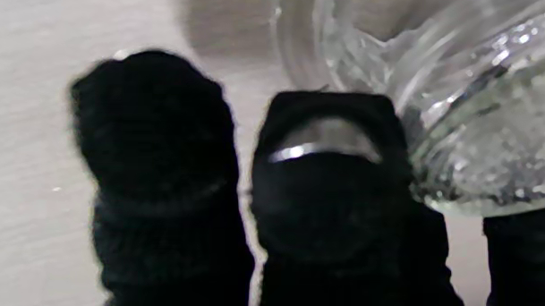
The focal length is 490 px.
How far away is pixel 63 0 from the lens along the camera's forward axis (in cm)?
10.8

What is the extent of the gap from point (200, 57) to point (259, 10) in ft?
0.069

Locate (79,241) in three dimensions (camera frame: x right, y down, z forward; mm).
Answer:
(-66, 30, 202)

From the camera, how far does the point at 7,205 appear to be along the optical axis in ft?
0.577

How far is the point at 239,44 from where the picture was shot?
0.396 ft

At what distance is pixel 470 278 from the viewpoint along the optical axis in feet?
0.988

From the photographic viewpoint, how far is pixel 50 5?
109 millimetres

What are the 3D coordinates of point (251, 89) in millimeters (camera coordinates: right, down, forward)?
(-5, -17, 135)

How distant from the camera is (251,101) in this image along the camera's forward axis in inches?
5.47

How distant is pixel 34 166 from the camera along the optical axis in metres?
0.159

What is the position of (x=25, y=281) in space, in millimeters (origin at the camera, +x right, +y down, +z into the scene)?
(-93, 48, 228)

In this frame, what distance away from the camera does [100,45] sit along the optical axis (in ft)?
0.391

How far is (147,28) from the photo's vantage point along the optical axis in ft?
0.379
